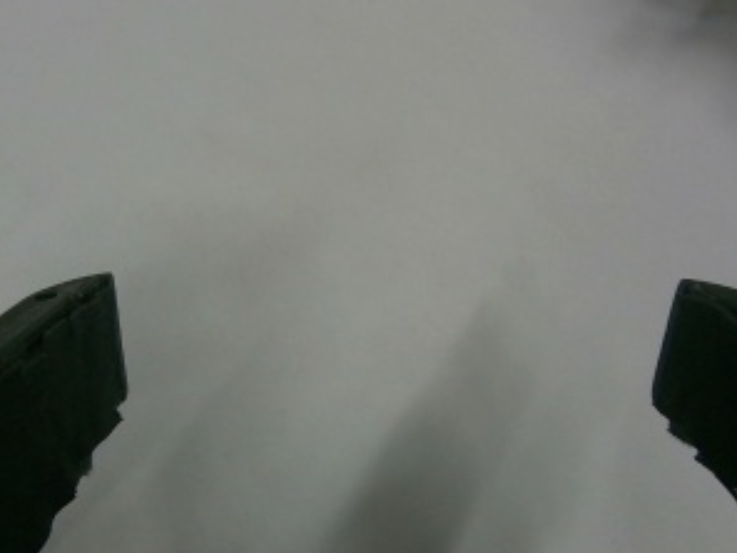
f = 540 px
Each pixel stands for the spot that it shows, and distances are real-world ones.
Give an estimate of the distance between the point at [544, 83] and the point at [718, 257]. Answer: About 89 millimetres.
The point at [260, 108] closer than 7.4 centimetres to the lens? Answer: No.
